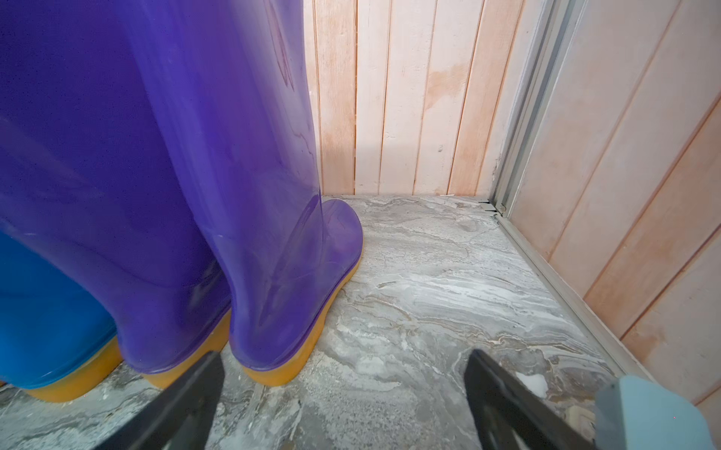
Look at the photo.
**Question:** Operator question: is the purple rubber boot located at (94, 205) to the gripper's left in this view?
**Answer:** yes

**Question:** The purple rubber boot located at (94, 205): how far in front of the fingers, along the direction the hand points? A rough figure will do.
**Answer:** 60 millimeters

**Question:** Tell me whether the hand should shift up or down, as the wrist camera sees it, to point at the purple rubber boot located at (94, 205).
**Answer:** up

